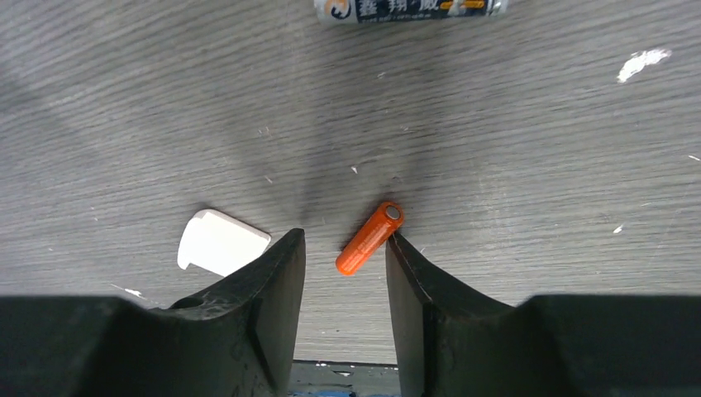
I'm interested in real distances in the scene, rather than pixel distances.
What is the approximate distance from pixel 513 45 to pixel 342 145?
5.7 centimetres

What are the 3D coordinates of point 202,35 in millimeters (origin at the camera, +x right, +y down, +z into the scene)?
(-42, -46, 100)

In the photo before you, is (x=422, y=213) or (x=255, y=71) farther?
(x=422, y=213)

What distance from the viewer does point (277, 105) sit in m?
0.113

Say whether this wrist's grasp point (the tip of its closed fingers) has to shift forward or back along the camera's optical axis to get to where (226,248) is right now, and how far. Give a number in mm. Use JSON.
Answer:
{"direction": "forward", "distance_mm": 19}

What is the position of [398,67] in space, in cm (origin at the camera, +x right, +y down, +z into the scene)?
(1.3, -3.6, 9.7)

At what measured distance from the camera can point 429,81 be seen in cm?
9.9

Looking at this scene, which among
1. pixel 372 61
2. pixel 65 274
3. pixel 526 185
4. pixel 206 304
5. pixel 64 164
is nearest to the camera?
pixel 206 304

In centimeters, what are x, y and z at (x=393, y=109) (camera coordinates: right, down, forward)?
(1.2, -2.7, 10.7)

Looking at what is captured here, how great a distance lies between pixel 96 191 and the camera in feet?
0.534

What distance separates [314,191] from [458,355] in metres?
0.093

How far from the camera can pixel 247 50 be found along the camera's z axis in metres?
0.101

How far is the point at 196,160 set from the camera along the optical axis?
137 mm

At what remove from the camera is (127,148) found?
139mm

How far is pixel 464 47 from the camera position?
9.1 cm

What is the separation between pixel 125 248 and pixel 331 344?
139mm

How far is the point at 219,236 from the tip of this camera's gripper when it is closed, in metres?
0.059

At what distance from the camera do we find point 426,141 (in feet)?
0.370

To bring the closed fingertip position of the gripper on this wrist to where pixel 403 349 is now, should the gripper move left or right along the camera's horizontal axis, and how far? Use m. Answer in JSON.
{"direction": "right", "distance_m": 0.017}

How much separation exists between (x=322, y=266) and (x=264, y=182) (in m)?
0.056

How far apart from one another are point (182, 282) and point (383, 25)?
190mm

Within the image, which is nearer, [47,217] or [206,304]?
[206,304]

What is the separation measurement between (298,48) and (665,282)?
0.162m

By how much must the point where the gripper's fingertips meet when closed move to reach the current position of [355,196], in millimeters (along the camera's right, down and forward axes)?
(4, -18, -14)

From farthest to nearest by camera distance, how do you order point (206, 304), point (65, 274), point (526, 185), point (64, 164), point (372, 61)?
point (65, 274) → point (64, 164) → point (526, 185) → point (372, 61) → point (206, 304)

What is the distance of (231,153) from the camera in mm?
131

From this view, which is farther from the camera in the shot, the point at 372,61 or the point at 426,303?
the point at 372,61
